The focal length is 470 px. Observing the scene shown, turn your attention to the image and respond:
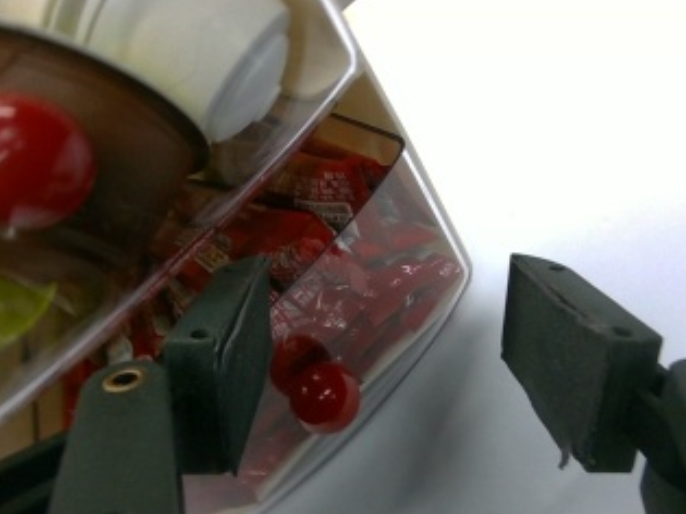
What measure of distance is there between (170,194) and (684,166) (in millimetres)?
175

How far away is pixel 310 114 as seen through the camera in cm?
10.2

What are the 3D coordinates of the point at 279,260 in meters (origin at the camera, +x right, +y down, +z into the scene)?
(-0.017, 0.001, 0.132)

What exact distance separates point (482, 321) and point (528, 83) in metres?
0.14

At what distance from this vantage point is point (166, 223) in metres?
0.10

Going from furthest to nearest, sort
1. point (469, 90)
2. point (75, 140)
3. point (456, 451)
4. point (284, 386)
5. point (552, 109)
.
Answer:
1. point (469, 90)
2. point (552, 109)
3. point (456, 451)
4. point (284, 386)
5. point (75, 140)

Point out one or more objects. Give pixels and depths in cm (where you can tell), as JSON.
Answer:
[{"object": "small red knob", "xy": [325, 393], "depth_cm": 11.3}, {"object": "red sachets", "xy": [325, 249], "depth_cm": 12.5}, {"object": "brown capsule", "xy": [138, 160], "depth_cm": 8.3}, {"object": "clear drawer", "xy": [369, 297]}]

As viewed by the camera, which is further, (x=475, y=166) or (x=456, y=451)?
(x=475, y=166)

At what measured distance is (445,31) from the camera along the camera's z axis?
0.31 m

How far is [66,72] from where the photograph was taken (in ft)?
0.24

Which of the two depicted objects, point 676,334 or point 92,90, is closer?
point 92,90

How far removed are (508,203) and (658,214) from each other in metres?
0.05

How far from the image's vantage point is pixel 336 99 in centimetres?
10.0

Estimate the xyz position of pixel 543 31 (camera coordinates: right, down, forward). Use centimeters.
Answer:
(11.0, -12.4, 25.6)

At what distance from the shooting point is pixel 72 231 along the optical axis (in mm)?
78

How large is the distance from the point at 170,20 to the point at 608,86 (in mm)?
198

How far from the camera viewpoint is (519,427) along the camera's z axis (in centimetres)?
14.3

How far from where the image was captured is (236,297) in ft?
0.27
